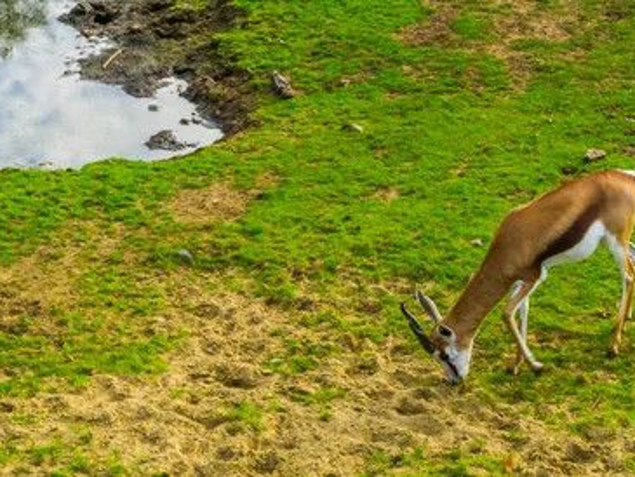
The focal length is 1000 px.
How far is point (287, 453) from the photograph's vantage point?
7538 mm

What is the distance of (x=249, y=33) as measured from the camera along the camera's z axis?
1522cm

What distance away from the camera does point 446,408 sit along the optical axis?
803 centimetres

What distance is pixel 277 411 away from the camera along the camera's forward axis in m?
8.00

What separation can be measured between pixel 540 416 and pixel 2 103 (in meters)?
9.32

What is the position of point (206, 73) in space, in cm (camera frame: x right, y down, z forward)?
(-162, -239, 1453)

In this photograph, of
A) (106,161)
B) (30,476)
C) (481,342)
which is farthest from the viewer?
(106,161)

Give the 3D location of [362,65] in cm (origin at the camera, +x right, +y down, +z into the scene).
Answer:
(64, -246, 1411)

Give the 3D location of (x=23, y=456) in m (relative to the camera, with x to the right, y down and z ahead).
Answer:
(-2.18, 1.62, 7.44)

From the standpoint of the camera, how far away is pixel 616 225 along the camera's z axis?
27.0ft

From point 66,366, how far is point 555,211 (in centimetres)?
429

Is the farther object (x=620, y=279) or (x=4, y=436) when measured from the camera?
(x=620, y=279)

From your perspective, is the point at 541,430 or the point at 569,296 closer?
the point at 541,430

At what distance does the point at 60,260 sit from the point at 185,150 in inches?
127

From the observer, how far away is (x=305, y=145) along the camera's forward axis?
12217 mm

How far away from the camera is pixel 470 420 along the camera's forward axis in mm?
7901

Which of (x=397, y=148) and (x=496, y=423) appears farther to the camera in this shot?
(x=397, y=148)

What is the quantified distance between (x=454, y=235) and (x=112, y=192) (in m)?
3.88

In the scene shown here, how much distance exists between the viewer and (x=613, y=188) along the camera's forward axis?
827 cm

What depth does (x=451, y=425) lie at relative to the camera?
7826 millimetres

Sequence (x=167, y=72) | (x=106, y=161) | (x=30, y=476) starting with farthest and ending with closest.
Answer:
(x=167, y=72) > (x=106, y=161) > (x=30, y=476)

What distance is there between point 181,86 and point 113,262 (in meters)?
5.05

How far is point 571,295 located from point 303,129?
15.0 feet
